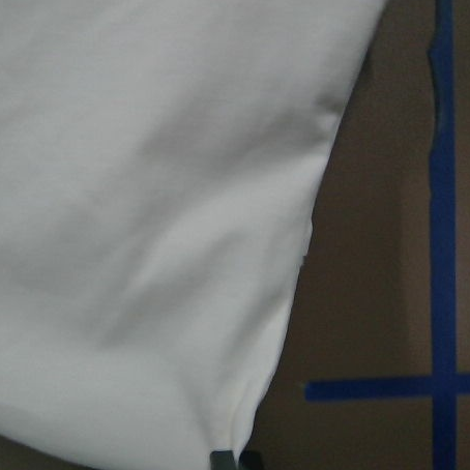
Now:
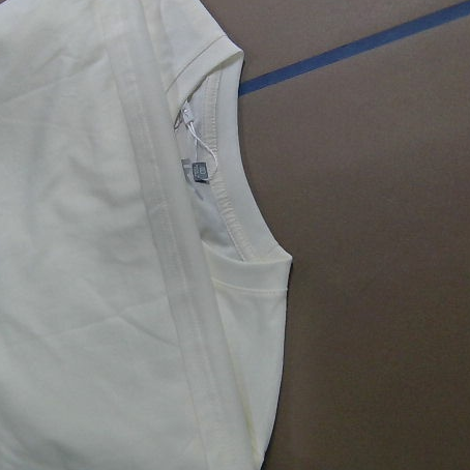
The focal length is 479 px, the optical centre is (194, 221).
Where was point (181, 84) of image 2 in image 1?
out of view
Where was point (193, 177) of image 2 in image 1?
out of view
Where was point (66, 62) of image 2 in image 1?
out of view
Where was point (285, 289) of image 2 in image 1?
out of view
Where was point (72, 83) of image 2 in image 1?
out of view
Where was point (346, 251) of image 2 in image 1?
out of view
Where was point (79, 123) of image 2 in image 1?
out of view
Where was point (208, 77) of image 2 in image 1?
out of view
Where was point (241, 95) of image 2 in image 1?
out of view
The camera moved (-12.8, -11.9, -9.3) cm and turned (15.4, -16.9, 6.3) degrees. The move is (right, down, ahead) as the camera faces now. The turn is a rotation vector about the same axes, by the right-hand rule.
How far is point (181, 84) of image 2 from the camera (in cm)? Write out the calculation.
Match in image 1: out of view, so can't triangulate
Depth ≈ 38.6 cm
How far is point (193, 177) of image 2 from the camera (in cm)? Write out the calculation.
Match in image 1: out of view, so can't triangulate
Depth ≈ 37.3 cm
